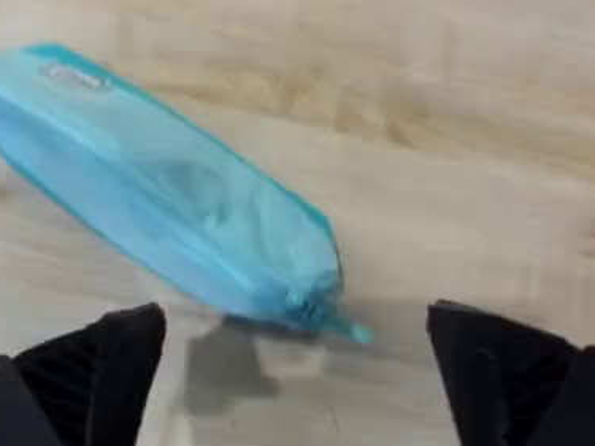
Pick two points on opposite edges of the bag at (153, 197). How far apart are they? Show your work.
Real span ≈ 8.2 cm
Edge pixels: (120, 248), (199, 129)
Apparent span = √((199 - 120)² + (248 - 129)²) = 143 px
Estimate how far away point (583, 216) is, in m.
0.369
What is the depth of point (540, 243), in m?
0.367
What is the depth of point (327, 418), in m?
0.352
